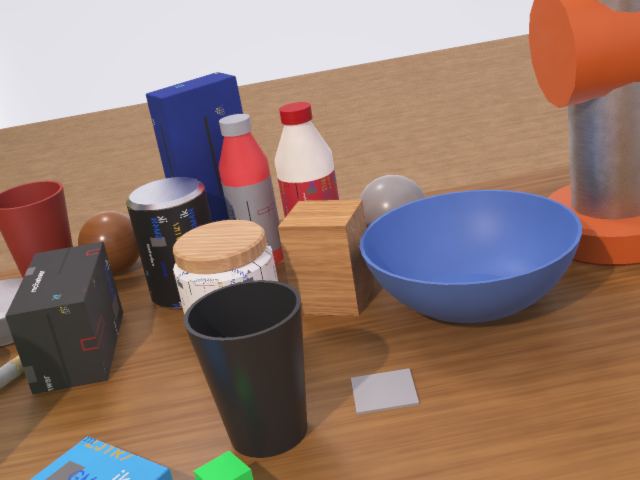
Is the bottle seen at column 248, row 180 farther from the camera than the box seen at column 66, row 318, or is it the other way around?
The bottle, I'd say.
Tell which is farther away: the spot at column 107, row 453 or the ball seen at column 113, row 238.
The ball seen at column 113, row 238, I'd say.
Looking at this photo, what's the depth of the spot at column 231, row 255?
The spot at column 231, row 255 sits about 27.4 inches away.
camera to the spot at column 615, row 239 distance pls
It's about 30.1 inches away.
Say which is more distant from the camera: the spot at column 571, row 9 or the cup seen at column 34, row 220.
The cup seen at column 34, row 220 is more distant.
the depth at the spot at column 316, row 234?
Maybe 29.2 inches.
Give an estimate of the distance between the cup seen at column 34, row 220 and the spot at column 615, row 239.
About 21.8 inches, straight-line.
